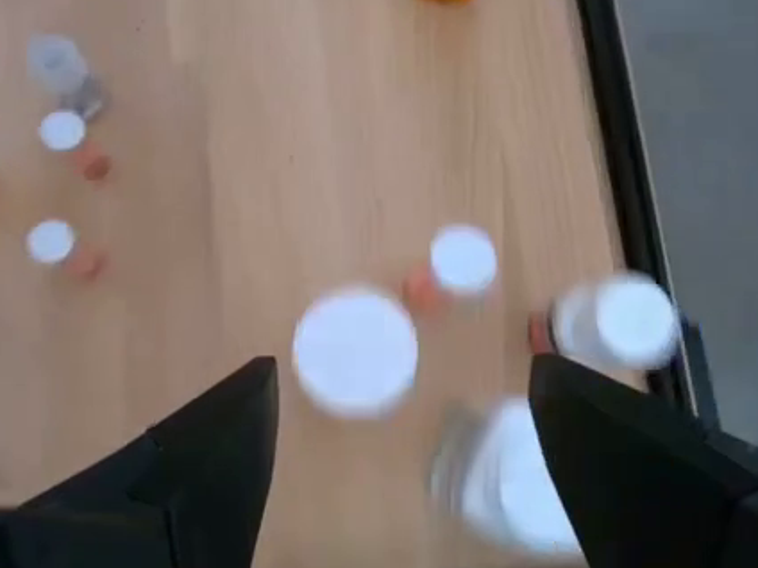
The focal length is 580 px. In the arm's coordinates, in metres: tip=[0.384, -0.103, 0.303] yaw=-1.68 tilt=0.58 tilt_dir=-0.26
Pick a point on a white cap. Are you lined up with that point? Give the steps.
White cap: at (353, 343)
Going straight down, the gripper lands at: (357, 403)
Offset right in the picture ≈ -0.001 m
Offset up in the picture ≈ 0.021 m
Picture right, in the arm's axes = (cos(yaw), sin(yaw)) = (cos(-1.68), sin(-1.68)) = (-0.109, -0.994)
Picture up, in the arm's axes = (-sin(yaw), cos(yaw)) = (0.994, -0.109)
Move = offset right × picture right + offset up × picture up = -0.001 × (-0.109, -0.994) + 0.021 × (0.994, -0.109) = (0.021, -0.001) m
Goal = tip + move = (0.384, -0.103) + (0.021, -0.001) = (0.405, -0.104) m
Distance to move = √(0.021² + (-0.001)²) = 0.021 m
Lined up (within 0.02 m)? 0.021 ≥ 0.02, so no
